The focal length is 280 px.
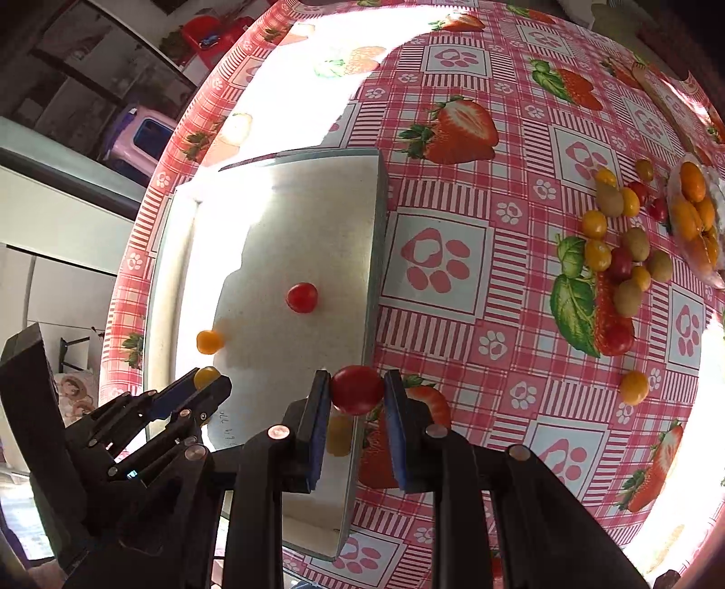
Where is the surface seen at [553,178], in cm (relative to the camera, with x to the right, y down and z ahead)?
(15.4, -10.2, 16.0)

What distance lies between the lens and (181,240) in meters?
0.238

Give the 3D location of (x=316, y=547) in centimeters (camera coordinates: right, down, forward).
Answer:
(-2.9, 17.6, 14.8)

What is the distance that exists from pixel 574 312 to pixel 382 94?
25.4 centimetres

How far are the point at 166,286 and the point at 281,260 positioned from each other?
0.428ft

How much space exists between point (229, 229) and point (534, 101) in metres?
0.317

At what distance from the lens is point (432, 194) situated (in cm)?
18.5

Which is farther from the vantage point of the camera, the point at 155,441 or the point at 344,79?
the point at 344,79

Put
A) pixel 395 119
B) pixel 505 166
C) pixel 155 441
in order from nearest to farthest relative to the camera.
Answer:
pixel 155 441, pixel 505 166, pixel 395 119

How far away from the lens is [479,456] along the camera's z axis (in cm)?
6.8

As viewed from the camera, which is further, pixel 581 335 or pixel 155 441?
pixel 581 335

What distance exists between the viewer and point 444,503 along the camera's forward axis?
4.8 centimetres

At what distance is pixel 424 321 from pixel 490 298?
0.047 m

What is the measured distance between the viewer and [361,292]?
0.616ft

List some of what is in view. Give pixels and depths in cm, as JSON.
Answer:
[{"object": "red cherry tomato", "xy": [357, 390], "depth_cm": 11.1}]

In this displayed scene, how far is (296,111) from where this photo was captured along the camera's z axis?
240 millimetres

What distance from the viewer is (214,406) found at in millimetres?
163

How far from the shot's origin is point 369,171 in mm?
185
